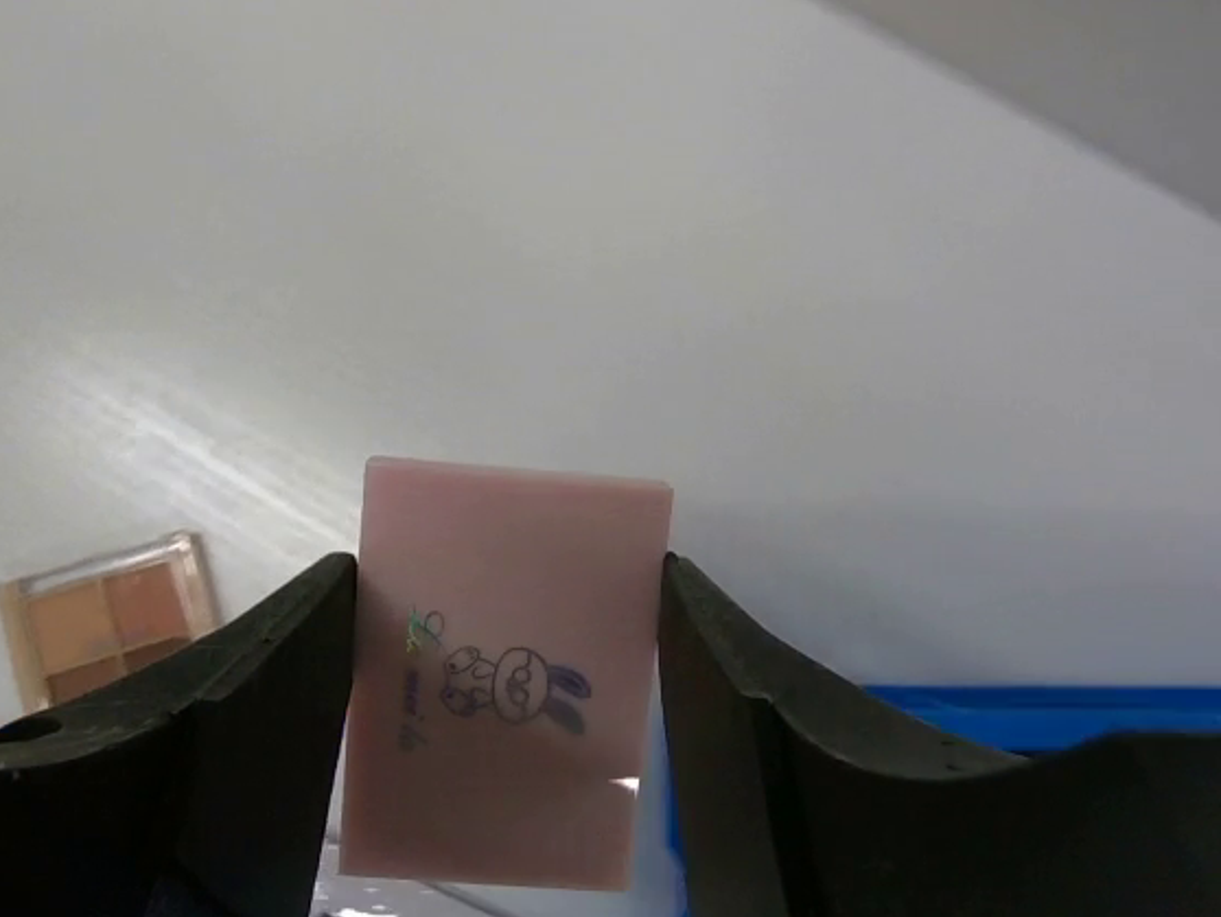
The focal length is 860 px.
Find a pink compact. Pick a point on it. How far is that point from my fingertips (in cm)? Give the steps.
Where the fingertips would meet: at (506, 574), depth ≈ 14.9 cm
Pink compact: at (508, 600), depth ≈ 14.3 cm
Forward = object depth - fingertip depth = 14.3 - 14.9 = -0.6 cm
Right of the fingertips ≈ 0.1 cm
Down from the fingertips ≈ 0.4 cm
Total distance = √(forward² + right² + down²) = √((-0.6)² + 0.1² + 0.4²) = 0.7 cm
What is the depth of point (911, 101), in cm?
32.7
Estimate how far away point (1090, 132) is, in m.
0.330
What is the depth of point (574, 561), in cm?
14.3
